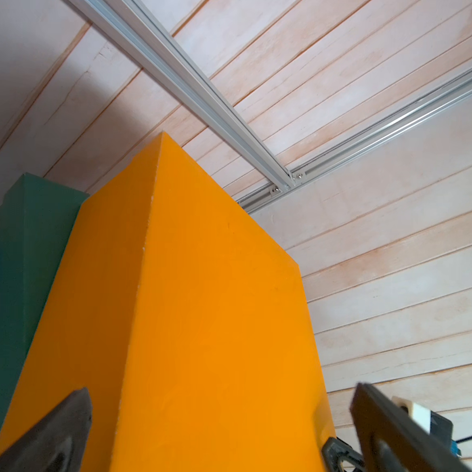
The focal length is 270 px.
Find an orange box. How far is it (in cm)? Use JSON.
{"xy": [174, 324], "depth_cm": 15.9}
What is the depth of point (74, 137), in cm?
36.2
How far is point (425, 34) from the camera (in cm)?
39.5
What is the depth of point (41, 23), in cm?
24.1
